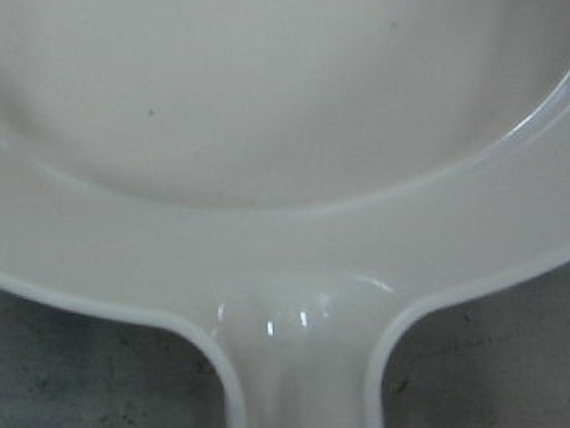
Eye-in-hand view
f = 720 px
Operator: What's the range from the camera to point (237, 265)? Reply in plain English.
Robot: Along the camera's viewing axis, point (237, 265) is 7.2 inches out.
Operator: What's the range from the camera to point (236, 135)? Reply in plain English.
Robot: Along the camera's viewing axis, point (236, 135) is 7.8 inches out.
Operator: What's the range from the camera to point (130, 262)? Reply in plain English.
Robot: Along the camera's viewing axis, point (130, 262) is 7.0 inches out.
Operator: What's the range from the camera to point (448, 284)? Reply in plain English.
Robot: Along the camera's viewing axis, point (448, 284) is 5.5 inches out.
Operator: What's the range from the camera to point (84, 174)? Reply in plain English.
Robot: Along the camera's viewing axis, point (84, 174) is 7.8 inches out.
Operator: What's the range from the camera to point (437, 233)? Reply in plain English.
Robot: Along the camera's viewing axis, point (437, 233) is 6.8 inches out.
